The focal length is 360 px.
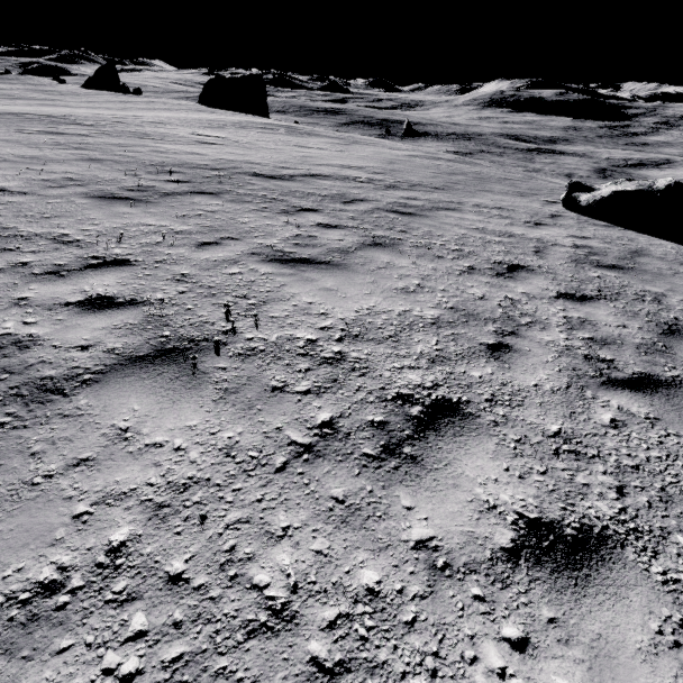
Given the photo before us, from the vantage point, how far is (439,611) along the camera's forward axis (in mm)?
1657

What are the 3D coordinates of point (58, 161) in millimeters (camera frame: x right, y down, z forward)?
(-6832, -4365, 8554)

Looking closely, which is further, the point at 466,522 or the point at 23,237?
the point at 23,237

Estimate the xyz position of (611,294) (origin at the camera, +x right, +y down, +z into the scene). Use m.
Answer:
(4.02, -0.70, 5.39)

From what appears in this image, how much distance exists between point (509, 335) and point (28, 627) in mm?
4147

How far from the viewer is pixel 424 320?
3.95m

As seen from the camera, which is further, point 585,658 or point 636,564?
point 636,564

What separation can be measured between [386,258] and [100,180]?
21.3ft

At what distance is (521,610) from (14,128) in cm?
1921

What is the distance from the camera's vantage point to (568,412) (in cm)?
296

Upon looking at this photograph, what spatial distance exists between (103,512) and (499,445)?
245cm

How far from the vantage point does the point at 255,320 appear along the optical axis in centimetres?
356

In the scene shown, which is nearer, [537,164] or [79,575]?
[79,575]

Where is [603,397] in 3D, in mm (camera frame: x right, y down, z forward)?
(2311, 487, 3206)

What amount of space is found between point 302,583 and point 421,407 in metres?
1.50

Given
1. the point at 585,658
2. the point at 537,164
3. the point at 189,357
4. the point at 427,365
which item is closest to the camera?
the point at 585,658

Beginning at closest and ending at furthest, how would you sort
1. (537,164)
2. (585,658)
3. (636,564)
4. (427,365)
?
(585,658) < (636,564) < (427,365) < (537,164)

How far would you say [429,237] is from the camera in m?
6.74

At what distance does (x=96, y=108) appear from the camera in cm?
3473

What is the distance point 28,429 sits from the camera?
222cm

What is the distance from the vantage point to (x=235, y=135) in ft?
59.4

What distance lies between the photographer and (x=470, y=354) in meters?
3.51

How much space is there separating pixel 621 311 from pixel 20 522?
20.8 ft
